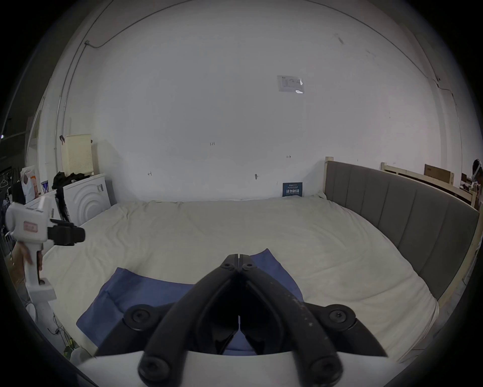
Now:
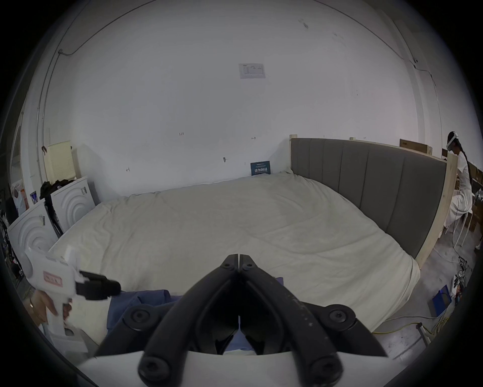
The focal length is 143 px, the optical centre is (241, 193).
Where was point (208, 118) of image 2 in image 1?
[243, 130]
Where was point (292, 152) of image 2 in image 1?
[327, 176]
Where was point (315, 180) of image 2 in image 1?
[352, 210]
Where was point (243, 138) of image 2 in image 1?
[278, 156]
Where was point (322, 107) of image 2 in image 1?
[358, 129]
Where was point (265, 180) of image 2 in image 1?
[298, 203]
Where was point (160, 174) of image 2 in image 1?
[184, 184]
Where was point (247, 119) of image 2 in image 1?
[283, 135]
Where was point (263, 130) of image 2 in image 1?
[299, 149]
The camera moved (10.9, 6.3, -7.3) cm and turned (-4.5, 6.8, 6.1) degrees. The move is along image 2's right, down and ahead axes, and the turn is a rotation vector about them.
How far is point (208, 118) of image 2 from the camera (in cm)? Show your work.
Match in image 1: (243, 130)
Lens distortion: too large to triangulate
Estimated depth ≈ 106.9 cm
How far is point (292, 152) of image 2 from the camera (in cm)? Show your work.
Match in image 1: (327, 176)
Lens distortion: too large to triangulate
Estimated depth ≈ 113.0 cm
